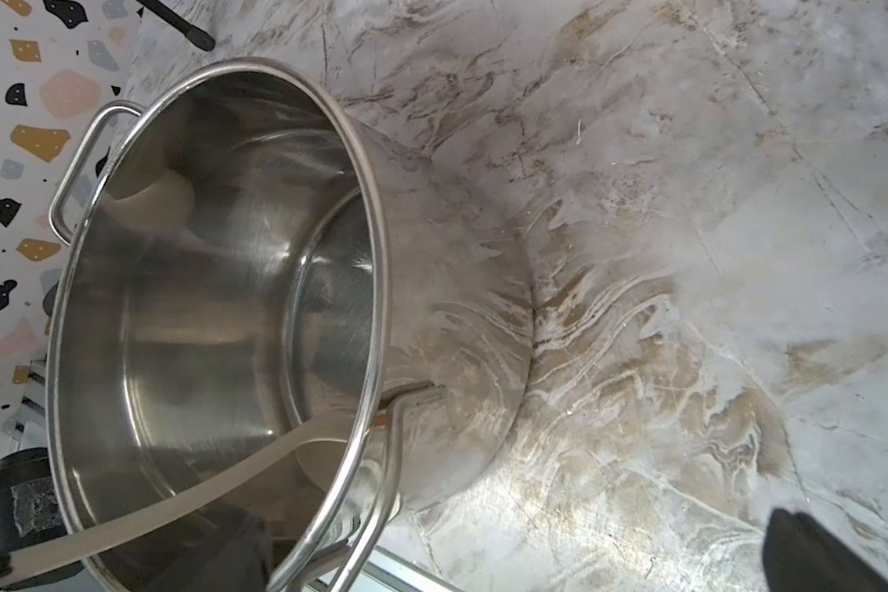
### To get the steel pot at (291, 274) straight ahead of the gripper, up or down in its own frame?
down

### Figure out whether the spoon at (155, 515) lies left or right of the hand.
left

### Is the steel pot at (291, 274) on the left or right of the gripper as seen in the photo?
left

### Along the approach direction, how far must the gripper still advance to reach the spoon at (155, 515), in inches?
about 3.7 inches

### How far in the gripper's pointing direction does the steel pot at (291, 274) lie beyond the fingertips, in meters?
about 0.323 meters

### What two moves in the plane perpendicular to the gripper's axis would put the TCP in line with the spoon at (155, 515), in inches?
left by 6.5 inches, down by 4.6 inches

